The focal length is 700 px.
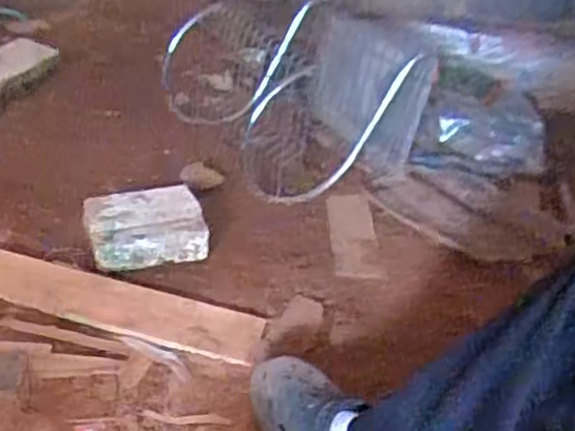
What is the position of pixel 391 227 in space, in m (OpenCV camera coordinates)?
(0.173, 0.026, 1.286)

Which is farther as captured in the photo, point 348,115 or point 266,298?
point 348,115

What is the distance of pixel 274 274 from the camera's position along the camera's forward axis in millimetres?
1092

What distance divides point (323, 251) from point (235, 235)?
144mm

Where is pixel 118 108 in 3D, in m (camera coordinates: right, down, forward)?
(-0.400, -0.252, 1.649)

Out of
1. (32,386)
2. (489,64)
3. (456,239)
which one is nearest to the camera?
(32,386)

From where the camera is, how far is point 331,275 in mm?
1121

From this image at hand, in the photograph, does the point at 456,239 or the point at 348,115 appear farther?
the point at 348,115

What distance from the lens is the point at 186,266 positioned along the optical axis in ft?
3.44

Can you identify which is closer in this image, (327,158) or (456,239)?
(456,239)

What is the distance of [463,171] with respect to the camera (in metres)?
1.51

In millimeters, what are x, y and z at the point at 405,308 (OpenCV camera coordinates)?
(170, 143, 1092)

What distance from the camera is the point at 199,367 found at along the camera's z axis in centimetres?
87.3

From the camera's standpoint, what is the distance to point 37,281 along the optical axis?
953 mm

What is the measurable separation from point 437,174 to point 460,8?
24.10 inches

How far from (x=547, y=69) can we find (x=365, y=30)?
0.55m

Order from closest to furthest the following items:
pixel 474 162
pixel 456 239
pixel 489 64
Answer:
pixel 456 239
pixel 474 162
pixel 489 64

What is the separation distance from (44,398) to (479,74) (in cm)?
136.5

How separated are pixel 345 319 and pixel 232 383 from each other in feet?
0.78

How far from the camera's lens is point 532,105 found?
5.933 ft

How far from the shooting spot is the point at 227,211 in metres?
1.21

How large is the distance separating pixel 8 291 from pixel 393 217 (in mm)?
693

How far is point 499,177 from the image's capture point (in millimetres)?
1526
